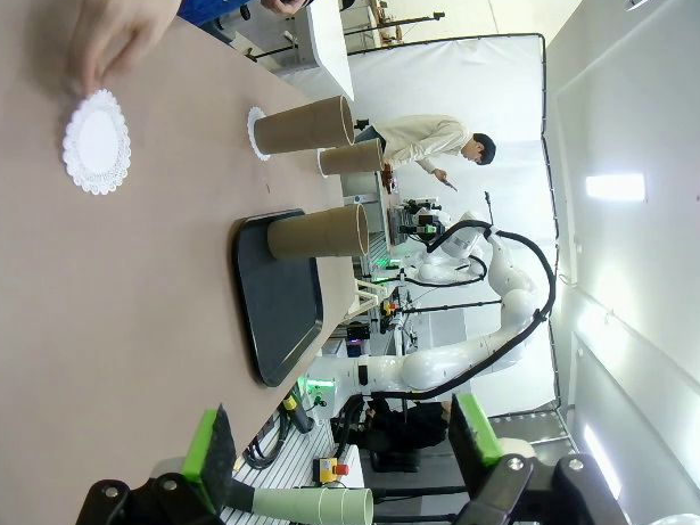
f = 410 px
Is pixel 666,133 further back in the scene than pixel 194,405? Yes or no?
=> yes
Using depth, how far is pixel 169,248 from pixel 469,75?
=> 3.05 m
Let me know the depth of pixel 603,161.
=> 2.89 m
